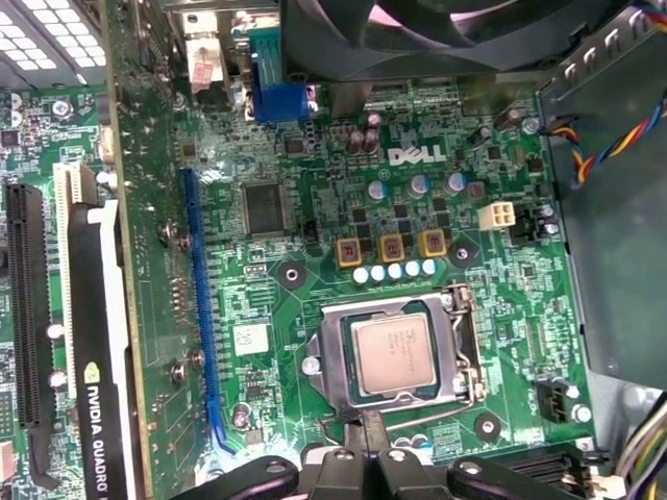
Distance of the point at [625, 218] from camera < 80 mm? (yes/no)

no

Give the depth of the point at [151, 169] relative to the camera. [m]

Close to 0.118 m.

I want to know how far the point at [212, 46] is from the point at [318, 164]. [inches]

They're about 2.4 in apart.

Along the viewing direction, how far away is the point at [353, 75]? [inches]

It's 5.0 in away.

